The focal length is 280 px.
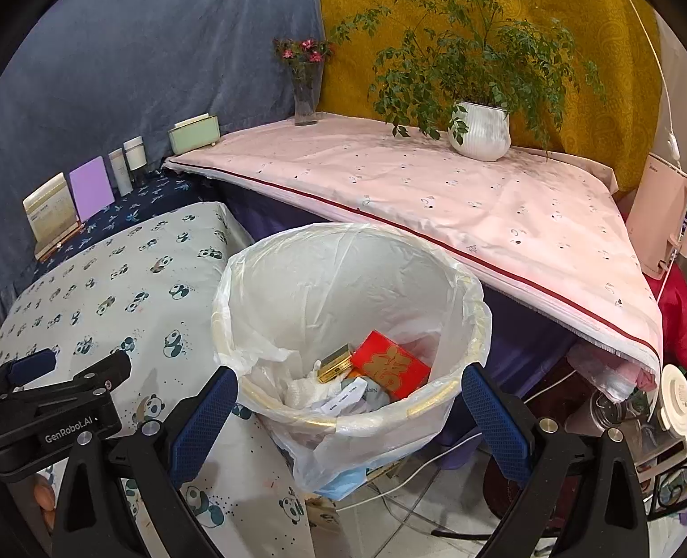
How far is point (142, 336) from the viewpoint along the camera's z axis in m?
0.223

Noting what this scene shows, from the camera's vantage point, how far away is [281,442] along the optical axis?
18.6cm

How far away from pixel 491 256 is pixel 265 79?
1.208 metres

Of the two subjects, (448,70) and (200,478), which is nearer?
(200,478)

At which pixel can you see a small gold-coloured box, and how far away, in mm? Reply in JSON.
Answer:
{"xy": [336, 364], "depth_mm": 352}

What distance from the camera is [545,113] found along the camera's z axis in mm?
506

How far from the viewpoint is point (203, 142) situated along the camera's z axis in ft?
2.701

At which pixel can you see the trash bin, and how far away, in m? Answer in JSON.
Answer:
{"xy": [477, 344], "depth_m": 0.190}

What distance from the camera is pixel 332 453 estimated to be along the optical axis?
0.184 meters

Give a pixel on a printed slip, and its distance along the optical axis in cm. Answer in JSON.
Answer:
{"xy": [345, 396], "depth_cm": 31.3}

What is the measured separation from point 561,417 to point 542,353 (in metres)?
0.149

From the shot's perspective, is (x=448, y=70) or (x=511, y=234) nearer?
(x=511, y=234)

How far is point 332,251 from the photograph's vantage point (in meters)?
0.348

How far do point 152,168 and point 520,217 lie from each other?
1.205 m

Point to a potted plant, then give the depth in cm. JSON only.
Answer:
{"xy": [481, 129], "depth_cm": 49.2}

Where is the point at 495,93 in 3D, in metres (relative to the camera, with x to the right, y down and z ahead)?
(0.265, -0.336, 0.358)

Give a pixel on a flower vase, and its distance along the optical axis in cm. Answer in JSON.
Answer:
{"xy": [305, 89], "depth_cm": 93.5}

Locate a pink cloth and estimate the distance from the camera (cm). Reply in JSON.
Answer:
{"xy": [439, 192], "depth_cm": 38.1}

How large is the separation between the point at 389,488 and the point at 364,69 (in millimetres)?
1462

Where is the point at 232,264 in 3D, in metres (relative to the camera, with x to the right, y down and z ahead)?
(-0.113, -0.015, 0.269)

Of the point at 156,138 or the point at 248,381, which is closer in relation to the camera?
the point at 248,381

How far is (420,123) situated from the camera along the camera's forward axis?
0.562m

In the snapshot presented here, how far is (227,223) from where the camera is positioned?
519mm
